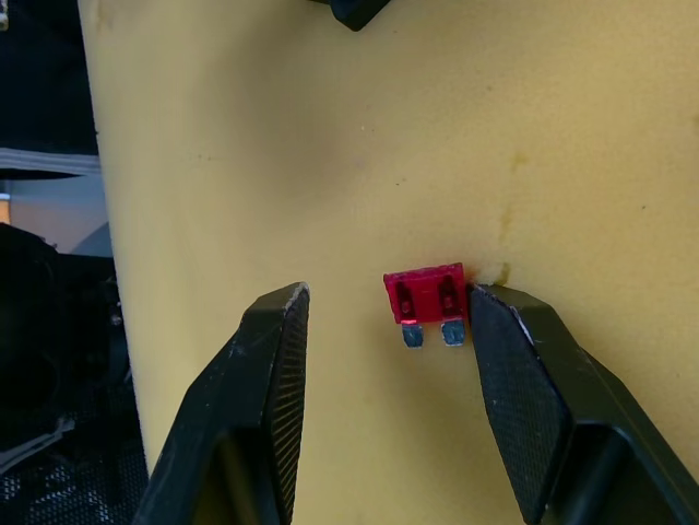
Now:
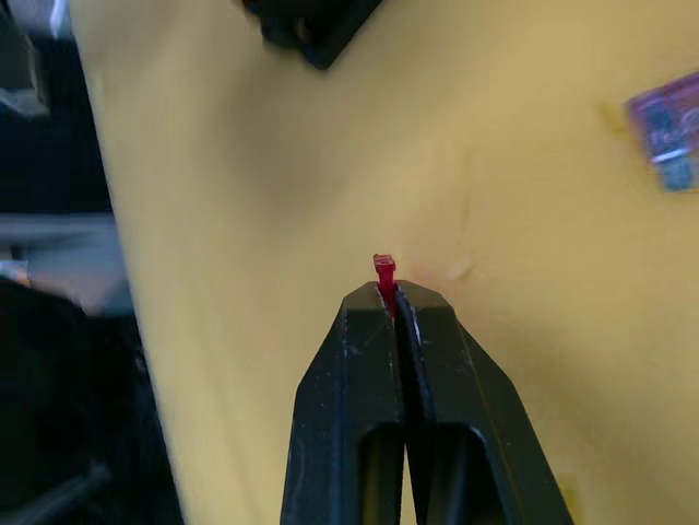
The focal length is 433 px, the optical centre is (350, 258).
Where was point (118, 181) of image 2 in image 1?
[105, 120]
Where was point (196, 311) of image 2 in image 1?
[180, 275]
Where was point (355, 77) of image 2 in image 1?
[392, 44]
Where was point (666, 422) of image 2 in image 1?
out of view
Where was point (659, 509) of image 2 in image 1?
out of view
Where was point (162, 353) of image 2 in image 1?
[139, 313]
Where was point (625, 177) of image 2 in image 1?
out of view
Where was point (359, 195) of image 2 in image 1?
[381, 180]
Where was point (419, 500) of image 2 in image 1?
on the gripper
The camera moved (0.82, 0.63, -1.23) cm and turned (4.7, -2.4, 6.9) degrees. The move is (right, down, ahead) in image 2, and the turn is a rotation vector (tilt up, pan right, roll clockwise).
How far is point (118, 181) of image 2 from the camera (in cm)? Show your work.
Same point in image 1: (105, 120)
Lens distortion: small
Corrected for the turn = (105, 120) rotated by (-4.7, 2.4, -6.9) degrees = (121, 189)
Shift in y = 189 - 181 = 8 px, too small to triangulate
Estimated depth: about 24.9 cm
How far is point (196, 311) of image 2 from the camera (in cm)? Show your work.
Same point in image 1: (180, 275)
Lens distortion: small
Corrected for the turn = (180, 275) rotated by (-4.7, 2.4, -6.9) degrees = (205, 329)
Shift in y = 329 - 311 = 18 px
Pixels from centre = 329 - 258 = 71 px
Depth = (focal length * move down - pixels from centre * move ahead) / shift = (433 * 0.63 - 71 * (-1.23)) / 18 = (272.79 - (-87.33)) / 18 = 360.12 / 18 = 20.0 cm
